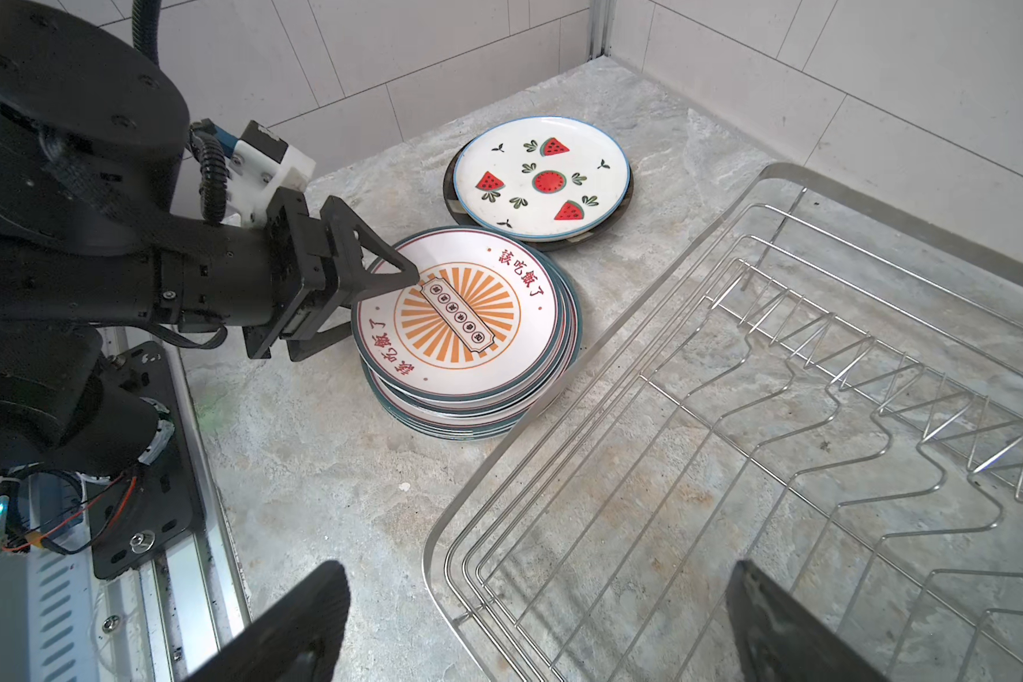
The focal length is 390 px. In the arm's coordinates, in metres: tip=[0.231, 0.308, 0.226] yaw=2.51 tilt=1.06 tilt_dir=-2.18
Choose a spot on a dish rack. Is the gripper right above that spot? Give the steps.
Dish rack: pixel (825, 413)
Spot straight below the gripper: (532, 621)
Offset right in the image ≈ 0.255 m
Offset up in the image ≈ 0.139 m
Image right, in the arm's axes = (cos(yaw), sin(yaw)) = (cos(2.51), sin(2.51)) = (-0.807, 0.590)
Image up, in the arm's axes = (-sin(yaw), cos(yaw)) = (-0.590, -0.807)
Move = offset right × image right + offset up × image up = 0.255 × (-0.807, 0.590) + 0.139 × (-0.590, -0.807) = (-0.288, 0.038) m
Goal = tip + move = (0.231, 0.308) + (-0.288, 0.038) = (-0.057, 0.346) m
Length of the move = √((-0.288)² + 0.038²) = 0.290 m
Lined up (within 0.02 m)? 0.290 ≥ 0.02, so no
